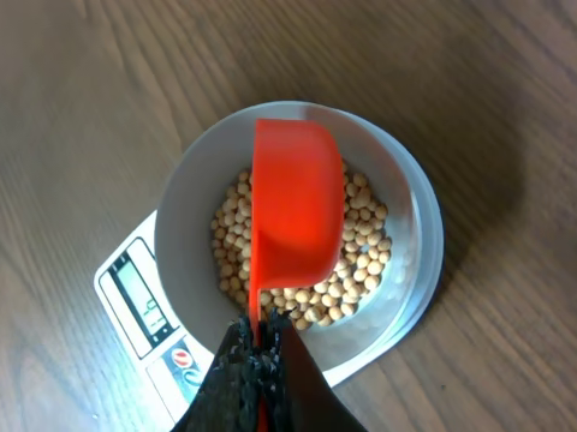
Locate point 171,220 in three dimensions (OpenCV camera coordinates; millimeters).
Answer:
(-59, 2, 192)

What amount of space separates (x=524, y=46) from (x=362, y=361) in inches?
7.68

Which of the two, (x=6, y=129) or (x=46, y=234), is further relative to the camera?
(x=6, y=129)

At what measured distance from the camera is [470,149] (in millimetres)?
229

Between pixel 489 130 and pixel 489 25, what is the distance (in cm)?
6.1

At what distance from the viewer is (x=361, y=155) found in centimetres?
18.5

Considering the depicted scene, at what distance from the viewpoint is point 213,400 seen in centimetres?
6.4

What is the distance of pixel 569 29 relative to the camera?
222mm

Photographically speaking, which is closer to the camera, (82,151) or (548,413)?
(548,413)

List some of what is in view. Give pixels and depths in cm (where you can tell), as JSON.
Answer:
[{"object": "red scoop", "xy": [292, 205], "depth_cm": 10.8}, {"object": "bowl", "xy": [397, 191]}]

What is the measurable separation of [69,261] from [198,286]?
0.554ft

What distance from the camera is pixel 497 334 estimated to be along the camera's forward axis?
0.714 ft

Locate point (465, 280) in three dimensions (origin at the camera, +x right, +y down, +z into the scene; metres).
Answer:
(0.096, 0.035, 0.224)

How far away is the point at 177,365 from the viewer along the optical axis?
0.814ft

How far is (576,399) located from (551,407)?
0.012 meters

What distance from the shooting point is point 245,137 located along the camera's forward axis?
19.3 centimetres

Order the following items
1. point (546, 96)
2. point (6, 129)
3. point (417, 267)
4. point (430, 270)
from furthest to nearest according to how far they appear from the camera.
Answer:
1. point (6, 129)
2. point (546, 96)
3. point (430, 270)
4. point (417, 267)

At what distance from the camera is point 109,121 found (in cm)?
30.4
